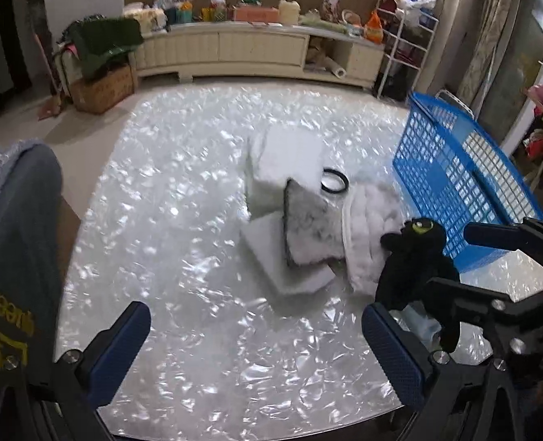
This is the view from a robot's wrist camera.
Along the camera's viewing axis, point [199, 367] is 0.181 m out.
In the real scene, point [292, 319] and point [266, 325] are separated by 0.025 m, point to point.
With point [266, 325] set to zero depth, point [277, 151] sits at 0.082 m.
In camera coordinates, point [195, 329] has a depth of 0.201 m.
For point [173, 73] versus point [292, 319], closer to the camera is point [292, 319].
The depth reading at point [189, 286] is 0.224 m.
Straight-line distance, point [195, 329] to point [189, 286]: 0.042 m.
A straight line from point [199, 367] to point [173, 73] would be 1.834 m long.
